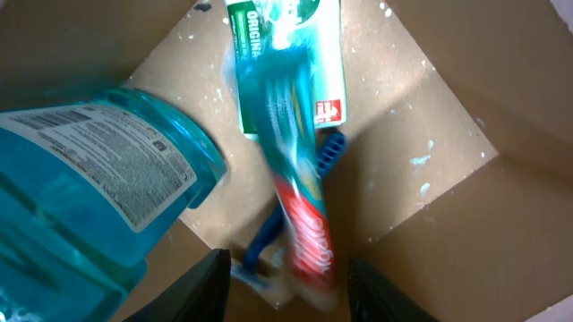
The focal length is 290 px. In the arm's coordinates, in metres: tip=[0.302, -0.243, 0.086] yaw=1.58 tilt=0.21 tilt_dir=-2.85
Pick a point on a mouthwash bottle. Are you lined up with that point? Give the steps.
Mouthwash bottle: pixel (112, 162)
Spot straight below the gripper: (291, 207)
Gap right in the picture ≈ -0.059 m
Gap up in the picture ≈ 0.032 m
Picture right, in the arm's axes = (cos(yaw), sin(yaw)) = (cos(1.58), sin(1.58)) = (-0.009, 1.000)
Picture up, in the arm's axes = (-sin(yaw), cos(yaw)) = (-1.000, -0.009)
Move = gap right × picture right + gap up × picture up = -0.059 × (-0.009, 1.000) + 0.032 × (-1.000, -0.009) = (-0.031, -0.059) m
New position = tip + move = (0.302, -0.243) + (-0.031, -0.059) = (0.271, -0.302) m
Length of the move = √((-0.031)² + (-0.059)²) = 0.067 m
Lined up (within 0.02 m)? 0.067 ≥ 0.02, so no
